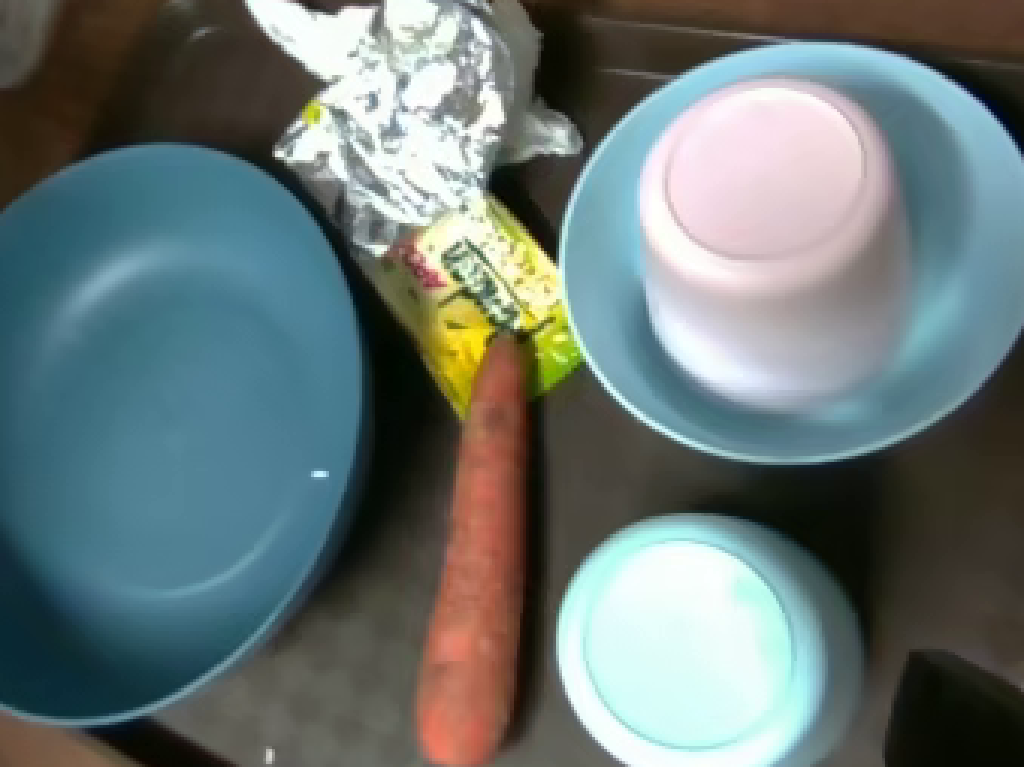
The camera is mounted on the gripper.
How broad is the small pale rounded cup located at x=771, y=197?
59 mm
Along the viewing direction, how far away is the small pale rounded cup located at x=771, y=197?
223 mm
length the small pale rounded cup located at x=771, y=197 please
87 mm
